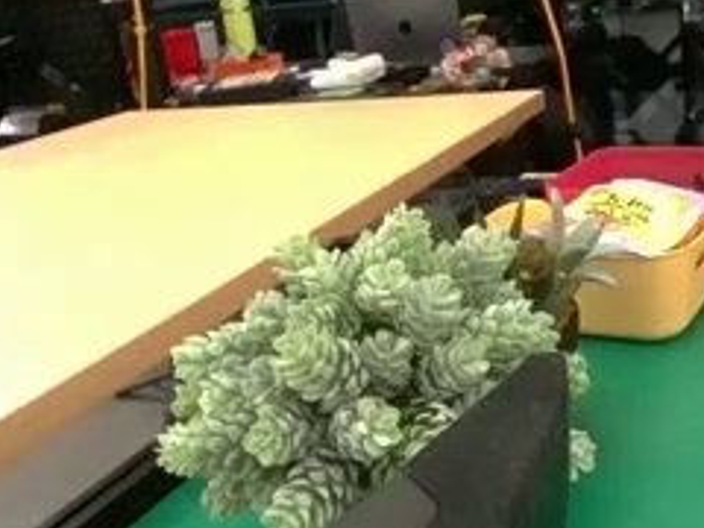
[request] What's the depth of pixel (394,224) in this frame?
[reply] 36.5 cm
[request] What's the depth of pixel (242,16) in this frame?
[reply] 269.6 cm
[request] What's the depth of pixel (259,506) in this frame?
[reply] 33.3 cm
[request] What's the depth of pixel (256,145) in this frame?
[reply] 124.4 cm
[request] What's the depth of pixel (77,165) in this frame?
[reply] 127.9 cm
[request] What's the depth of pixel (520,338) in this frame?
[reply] 33.1 cm
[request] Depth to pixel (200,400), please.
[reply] 34.9 cm
